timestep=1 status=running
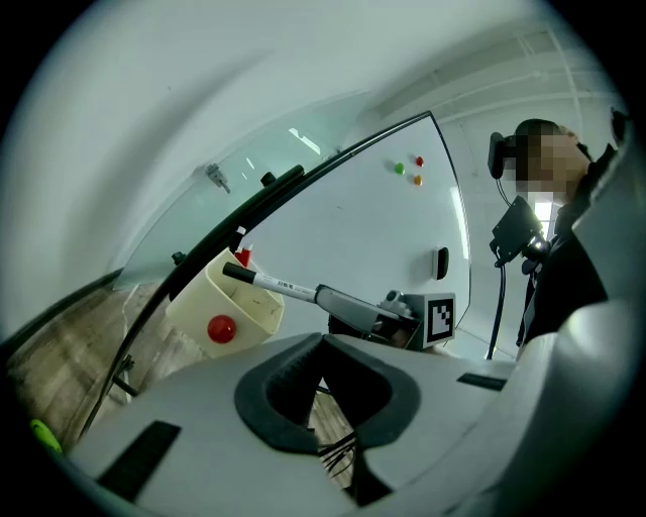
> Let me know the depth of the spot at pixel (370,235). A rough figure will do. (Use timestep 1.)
33 cm.
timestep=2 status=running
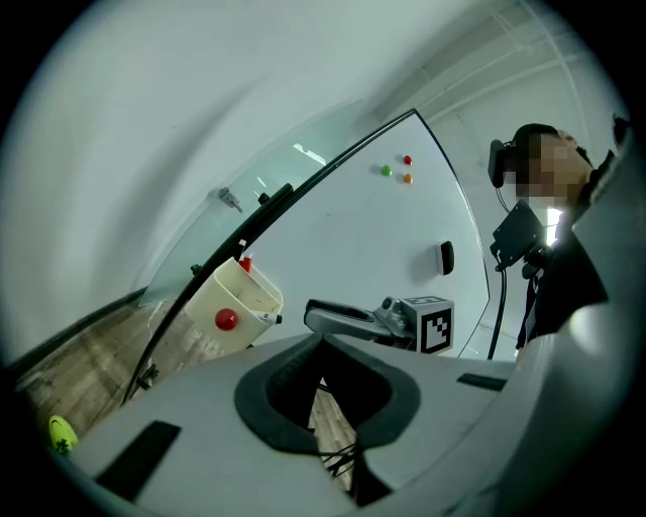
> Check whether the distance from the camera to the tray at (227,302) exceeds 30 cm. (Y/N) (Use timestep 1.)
N.
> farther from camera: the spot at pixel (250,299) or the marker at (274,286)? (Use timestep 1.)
The spot at pixel (250,299).
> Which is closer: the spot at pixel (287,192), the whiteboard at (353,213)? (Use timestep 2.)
The spot at pixel (287,192).
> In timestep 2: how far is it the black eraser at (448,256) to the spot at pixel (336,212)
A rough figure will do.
39 cm.
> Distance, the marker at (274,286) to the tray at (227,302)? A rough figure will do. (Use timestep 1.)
5 cm.
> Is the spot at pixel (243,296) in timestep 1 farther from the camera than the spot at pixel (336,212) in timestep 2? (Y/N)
N.
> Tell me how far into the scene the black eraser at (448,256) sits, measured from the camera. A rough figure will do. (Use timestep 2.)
41 cm.
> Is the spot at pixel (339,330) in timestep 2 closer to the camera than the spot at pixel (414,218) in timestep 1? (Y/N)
Y.
